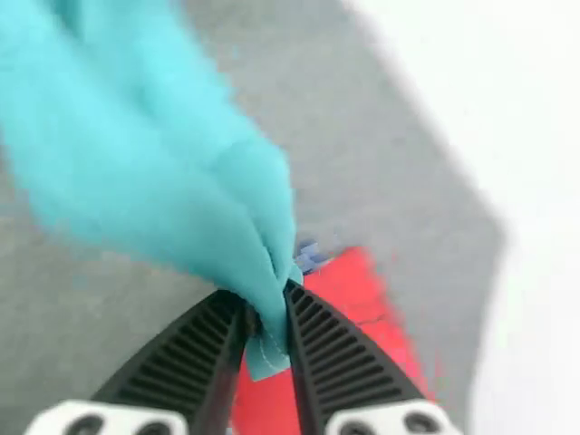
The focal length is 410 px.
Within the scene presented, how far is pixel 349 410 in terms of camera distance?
7.8 centimetres

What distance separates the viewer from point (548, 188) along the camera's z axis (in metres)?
0.543

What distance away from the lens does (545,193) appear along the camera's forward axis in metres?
0.551

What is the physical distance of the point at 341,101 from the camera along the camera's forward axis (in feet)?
1.390

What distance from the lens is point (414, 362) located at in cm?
44.4

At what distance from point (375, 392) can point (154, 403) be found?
0.043 metres

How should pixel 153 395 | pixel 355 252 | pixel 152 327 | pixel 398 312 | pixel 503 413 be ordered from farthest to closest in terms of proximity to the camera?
1. pixel 503 413
2. pixel 398 312
3. pixel 355 252
4. pixel 152 327
5. pixel 153 395

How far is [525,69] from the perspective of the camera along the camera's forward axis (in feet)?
1.467

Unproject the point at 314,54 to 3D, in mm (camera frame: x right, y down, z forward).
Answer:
(15, -162, 405)

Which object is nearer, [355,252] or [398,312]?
[355,252]

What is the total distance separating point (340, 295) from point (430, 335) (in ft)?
0.668

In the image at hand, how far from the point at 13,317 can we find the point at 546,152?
559 mm

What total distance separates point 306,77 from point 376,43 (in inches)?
5.17

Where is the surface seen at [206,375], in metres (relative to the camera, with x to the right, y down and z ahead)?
(-0.020, 0.034, 0.089)

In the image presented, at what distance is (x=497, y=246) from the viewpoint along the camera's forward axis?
0.604 m

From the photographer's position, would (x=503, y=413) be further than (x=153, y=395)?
Yes

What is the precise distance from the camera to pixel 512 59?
0.445 meters

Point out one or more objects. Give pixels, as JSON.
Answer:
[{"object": "red shirt", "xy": [379, 324]}, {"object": "teal shirt", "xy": [153, 154]}]
